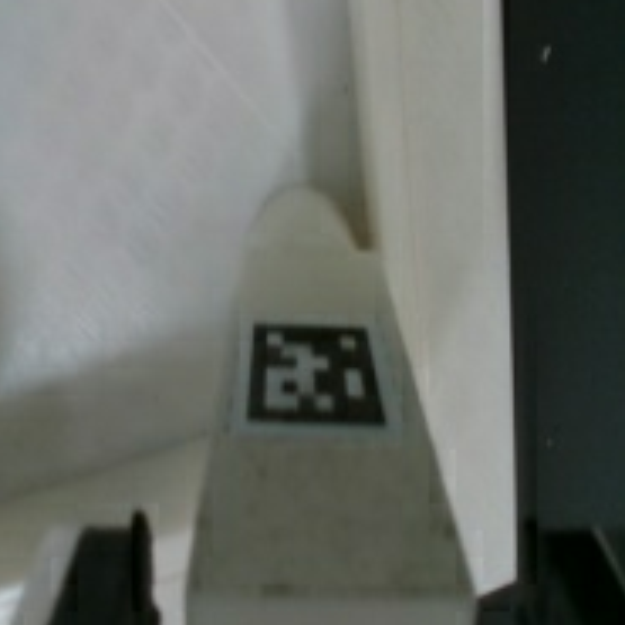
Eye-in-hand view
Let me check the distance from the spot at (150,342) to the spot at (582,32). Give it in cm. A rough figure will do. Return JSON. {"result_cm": 12}
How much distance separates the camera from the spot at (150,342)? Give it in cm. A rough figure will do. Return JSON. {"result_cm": 15}
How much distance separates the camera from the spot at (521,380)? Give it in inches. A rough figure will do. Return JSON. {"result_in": 6}
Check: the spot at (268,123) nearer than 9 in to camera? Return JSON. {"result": true}
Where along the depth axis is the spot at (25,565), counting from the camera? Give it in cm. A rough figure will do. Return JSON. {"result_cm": 14}
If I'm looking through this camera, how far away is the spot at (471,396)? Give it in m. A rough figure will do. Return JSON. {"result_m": 0.13}
